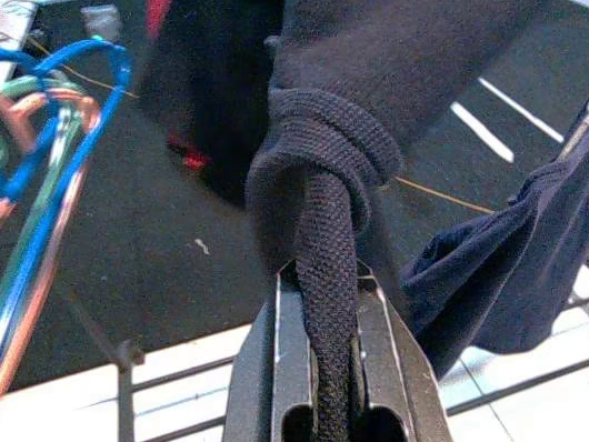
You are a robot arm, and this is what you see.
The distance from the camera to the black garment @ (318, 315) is 76 mm.
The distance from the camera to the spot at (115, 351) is 925 mm.
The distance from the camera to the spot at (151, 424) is 860 mm.
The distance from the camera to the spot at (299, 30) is 130 mm.
